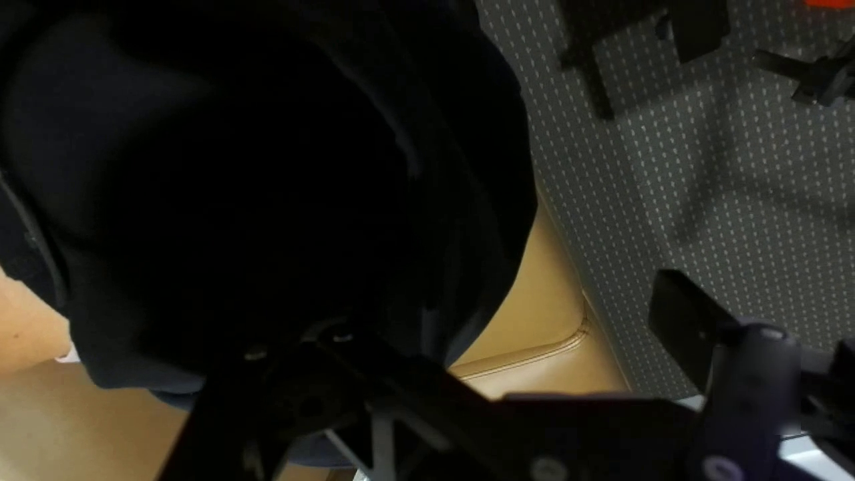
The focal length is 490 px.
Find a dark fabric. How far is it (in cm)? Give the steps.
Pixel: (215, 176)
Opposite edges: (27, 206), (535, 203)
Size in the image = √((535 − 27)² + (206 − 203)²) = 508 px
Actual size ≈ 19.4 cm
Depth = focal length × actual size / size in the image = 490 × 19.4 / 508 = 18.7 cm
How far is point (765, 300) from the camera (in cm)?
135.6
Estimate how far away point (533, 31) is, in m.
1.05
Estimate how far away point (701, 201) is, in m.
1.22
